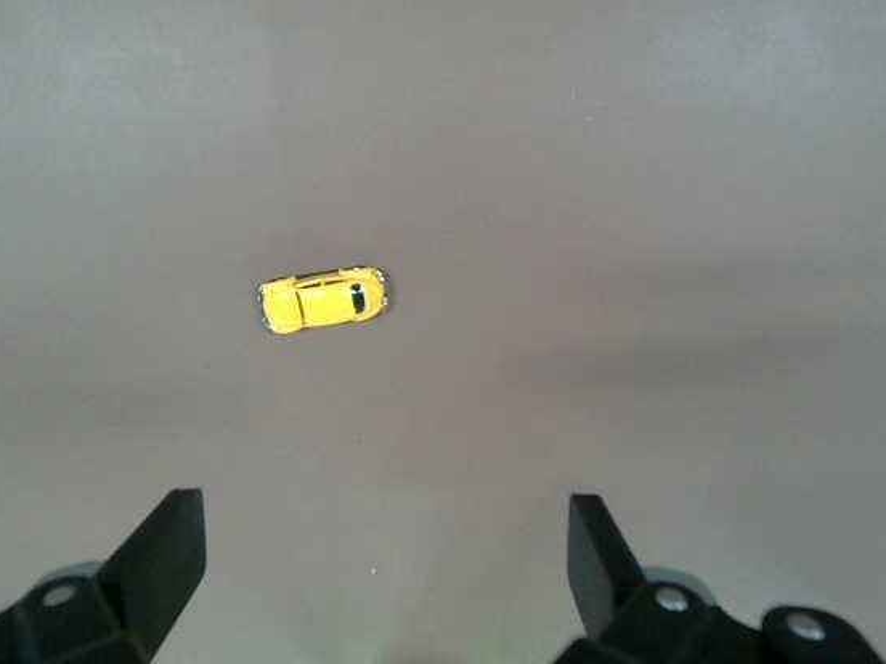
**gripper pushed 0.2 meters where it points... still short of the car?
(a) Yes
(b) No**
(a) Yes

**Relative to the gripper's current aim, how far over and up or down is the car?
(a) left: 0.078 meters / up: 0.003 meters
(b) right: 0.078 meters / up: 0.003 meters**
(a) left: 0.078 meters / up: 0.003 meters

